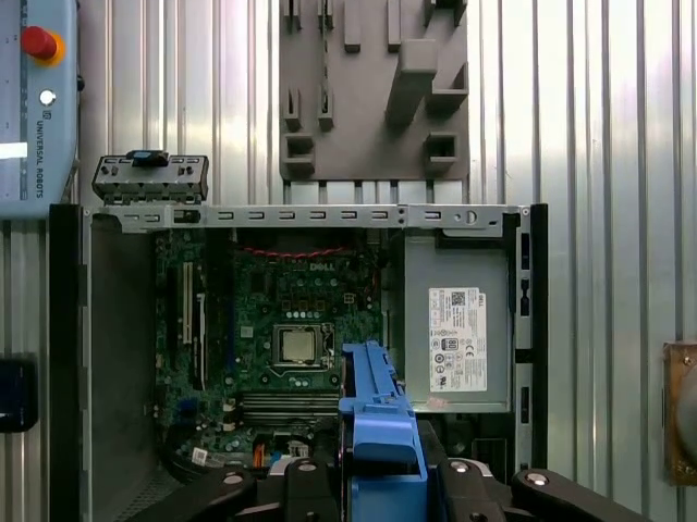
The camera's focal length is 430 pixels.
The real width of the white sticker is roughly 42 millimeters.
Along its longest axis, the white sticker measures 78 millimeters.
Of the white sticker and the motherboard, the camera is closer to the white sticker.
